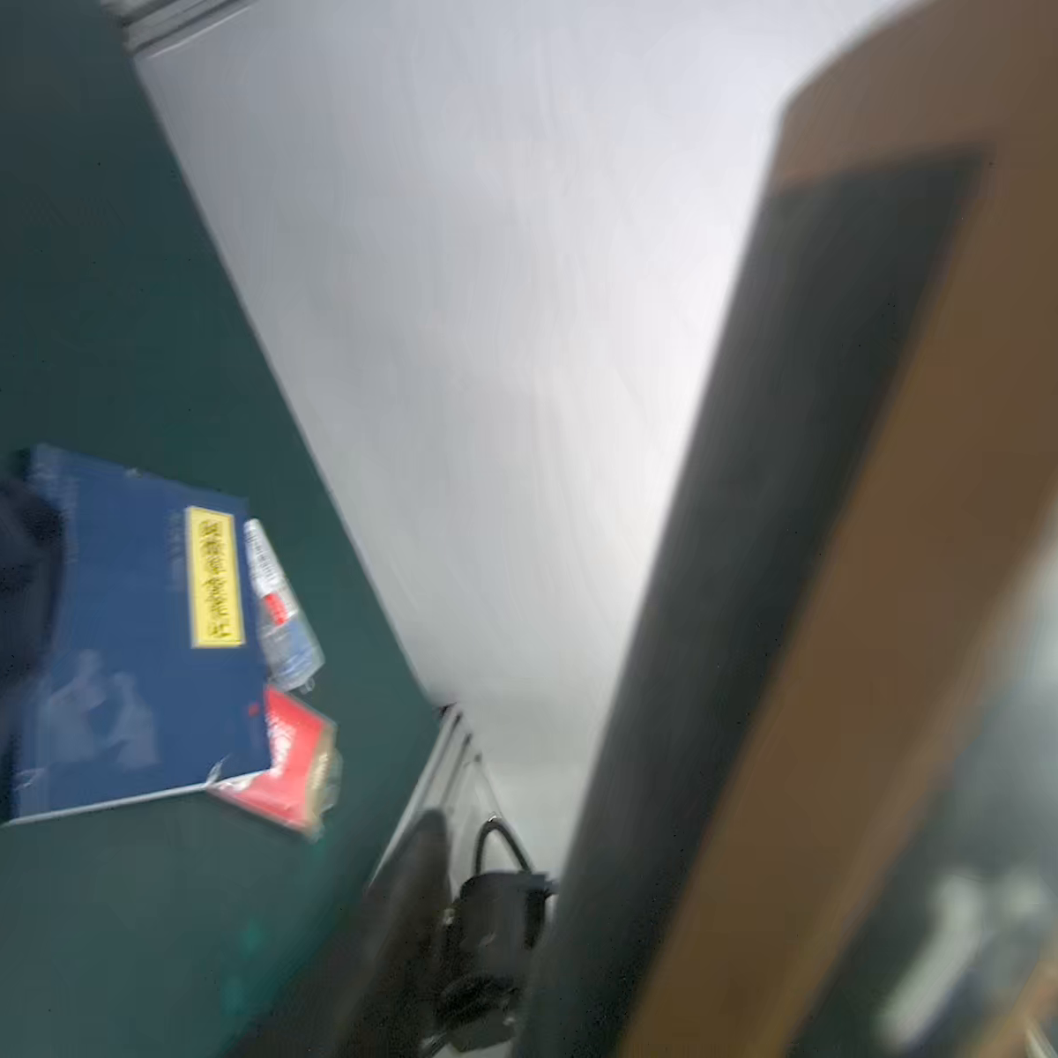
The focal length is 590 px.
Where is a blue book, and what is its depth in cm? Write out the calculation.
Position in the image: (136, 642)
Edges: (135, 803), (156, 476)
Size in the image = √((156 - 135)² + (803 - 476)²) = 328 px
Actual size ≈ 19.1 cm
Depth = focal length · actual size / size in the image = 590 · 19.1 / 328 = 34.4 cm
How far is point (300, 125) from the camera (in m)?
0.58
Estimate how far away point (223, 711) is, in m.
0.37
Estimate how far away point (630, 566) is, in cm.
67.6
